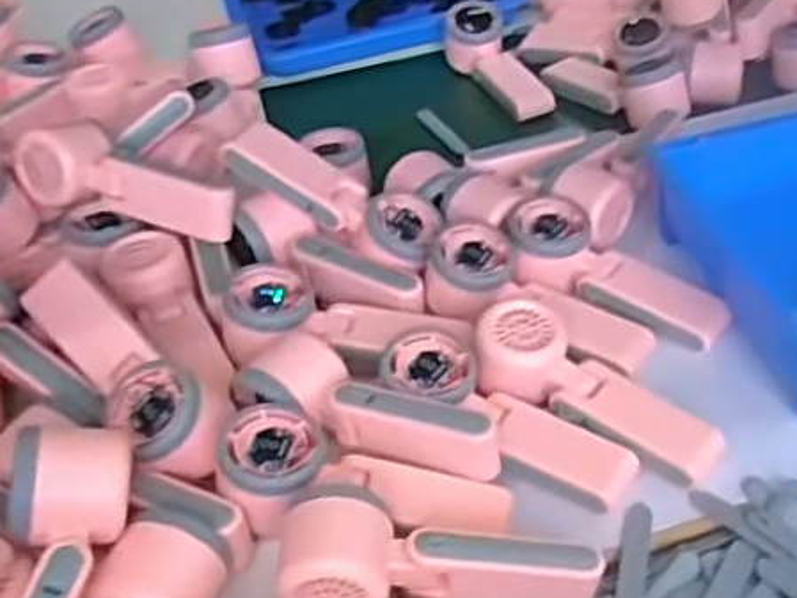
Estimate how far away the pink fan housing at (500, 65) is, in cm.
97.3
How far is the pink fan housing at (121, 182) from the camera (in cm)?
71.0
